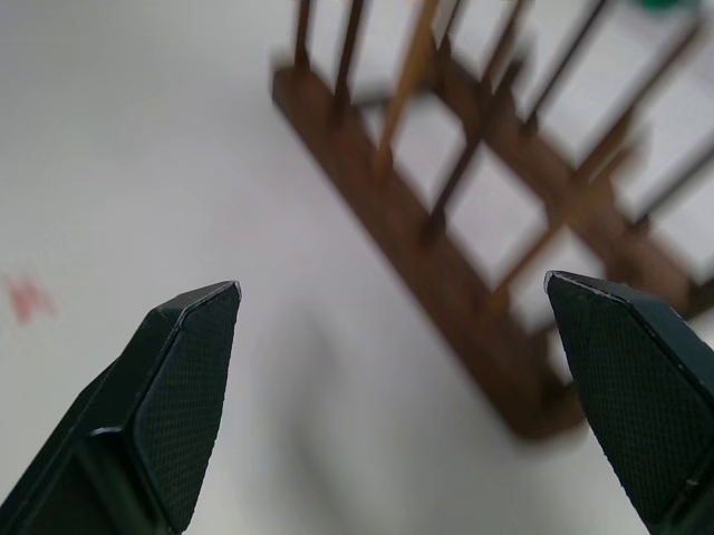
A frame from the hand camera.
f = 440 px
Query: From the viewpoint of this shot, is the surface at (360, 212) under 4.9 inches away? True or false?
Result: false
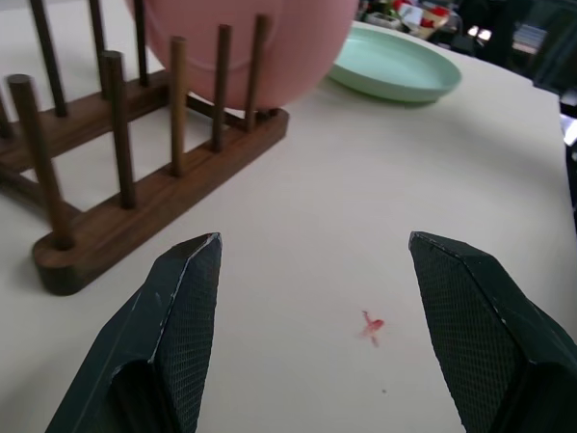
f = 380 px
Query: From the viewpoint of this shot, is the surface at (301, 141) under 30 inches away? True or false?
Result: true
